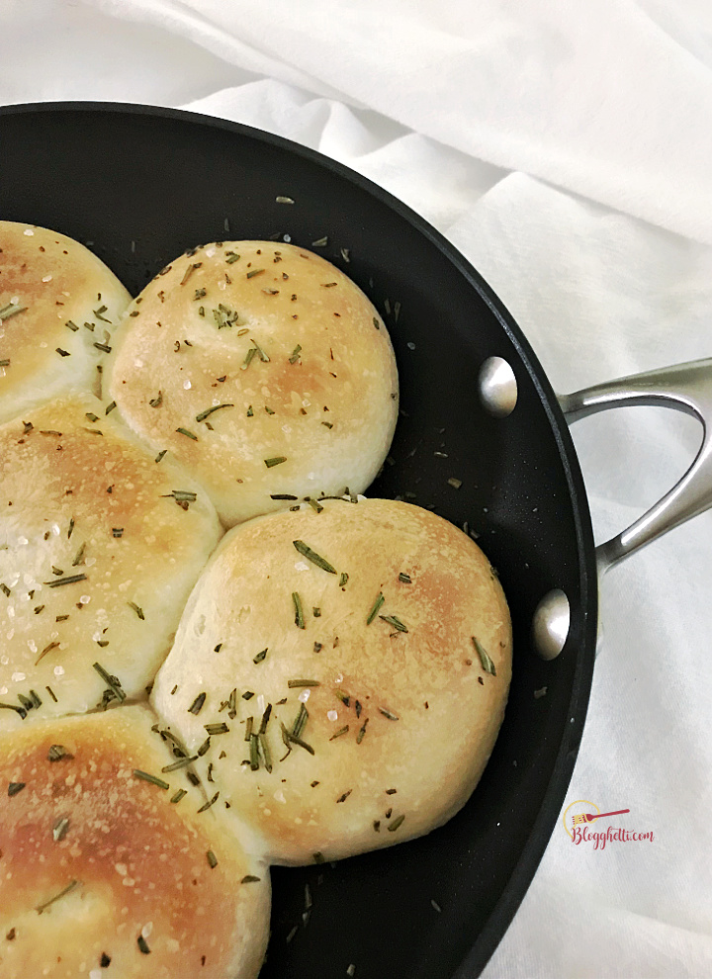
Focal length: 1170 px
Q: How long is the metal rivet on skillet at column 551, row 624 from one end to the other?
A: 1.7 centimetres
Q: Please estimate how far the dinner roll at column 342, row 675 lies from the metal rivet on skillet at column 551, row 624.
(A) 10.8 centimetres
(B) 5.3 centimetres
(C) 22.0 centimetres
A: B
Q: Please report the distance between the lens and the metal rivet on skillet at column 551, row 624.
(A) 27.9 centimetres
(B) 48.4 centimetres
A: A
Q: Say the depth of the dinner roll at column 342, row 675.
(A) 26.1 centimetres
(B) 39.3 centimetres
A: A
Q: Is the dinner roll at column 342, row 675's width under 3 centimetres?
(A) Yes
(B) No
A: B
